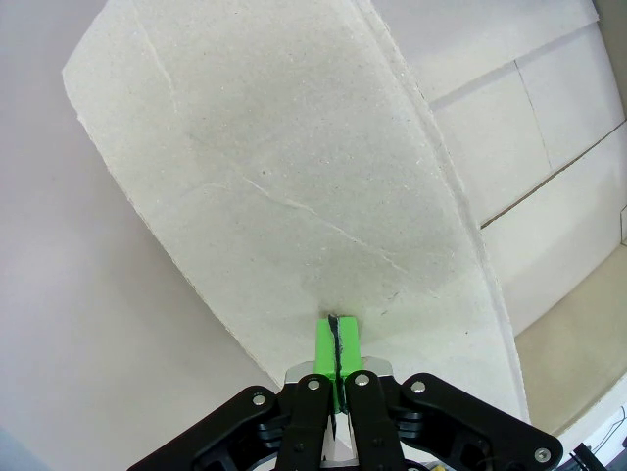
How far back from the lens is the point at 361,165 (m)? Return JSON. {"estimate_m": 0.111}
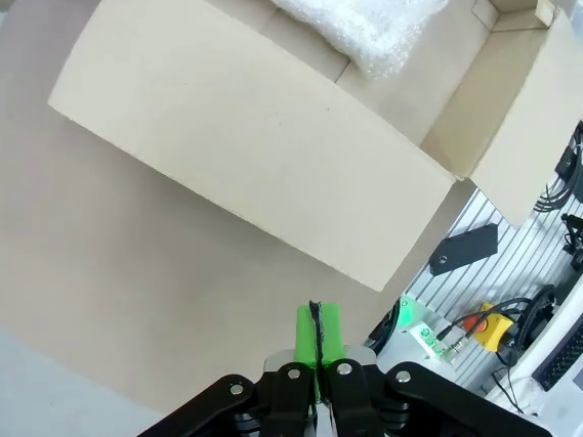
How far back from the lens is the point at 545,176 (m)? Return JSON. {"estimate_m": 0.351}
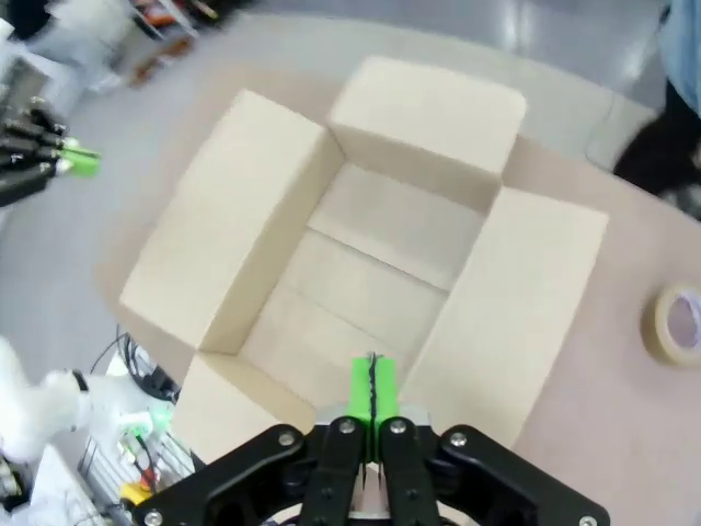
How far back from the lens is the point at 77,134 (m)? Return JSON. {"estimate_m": 2.680}
